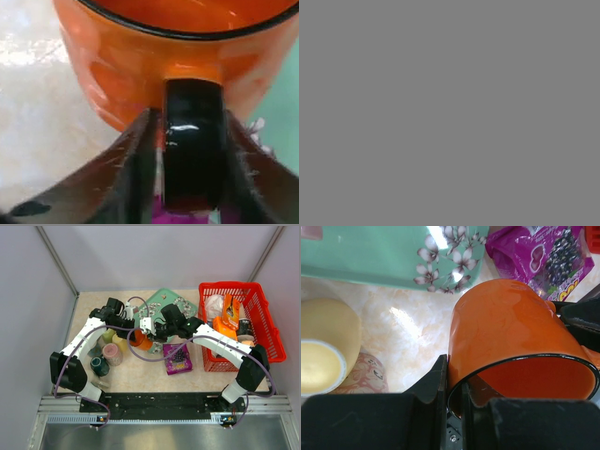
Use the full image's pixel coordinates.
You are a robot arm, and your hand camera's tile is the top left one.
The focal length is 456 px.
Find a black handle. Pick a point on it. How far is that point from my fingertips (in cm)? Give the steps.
Where the fingertips would meet: pixel (186, 122), depth ≈ 14.9 cm
Black handle: pixel (194, 138), depth ≈ 12.2 cm
Forward = object depth - fingertip depth = 12.2 - 14.9 = -2.7 cm
Right of the fingertips ≈ 0.3 cm
Down from the fingertips ≈ 0.1 cm
Straight-line distance = √(forward² + right² + down²) = √((-2.7)² + 0.3² + 0.1²) = 2.7 cm
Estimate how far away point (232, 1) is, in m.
0.202
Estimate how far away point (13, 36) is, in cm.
31.3
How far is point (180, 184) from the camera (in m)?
0.124
